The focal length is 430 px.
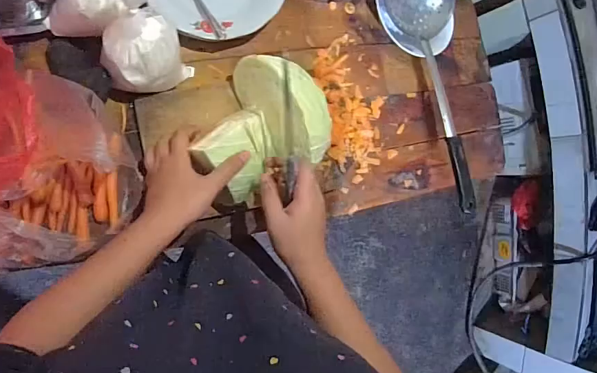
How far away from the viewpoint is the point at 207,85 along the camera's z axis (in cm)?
57.4

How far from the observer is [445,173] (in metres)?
0.73

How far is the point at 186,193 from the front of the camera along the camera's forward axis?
17.38 inches

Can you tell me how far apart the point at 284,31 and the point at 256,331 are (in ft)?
1.51

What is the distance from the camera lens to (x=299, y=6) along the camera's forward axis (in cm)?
62.4

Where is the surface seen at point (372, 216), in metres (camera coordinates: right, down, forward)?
(0.268, 0.111, 1.519)

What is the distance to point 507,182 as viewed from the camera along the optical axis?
1.68 meters

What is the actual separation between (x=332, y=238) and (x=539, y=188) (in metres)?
0.91

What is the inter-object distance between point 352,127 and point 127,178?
33.9 centimetres

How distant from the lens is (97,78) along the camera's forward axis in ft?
1.61

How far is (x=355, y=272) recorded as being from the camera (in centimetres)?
152.2

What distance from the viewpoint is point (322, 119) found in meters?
0.53

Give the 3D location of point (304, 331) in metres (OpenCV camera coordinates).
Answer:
(0.008, 0.113, 0.321)

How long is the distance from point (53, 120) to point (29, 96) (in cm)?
6.8

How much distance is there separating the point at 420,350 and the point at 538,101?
109.9cm

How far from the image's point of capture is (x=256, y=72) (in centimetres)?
51.9

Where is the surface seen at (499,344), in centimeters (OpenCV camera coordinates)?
(90.9, 69.8, 162.9)
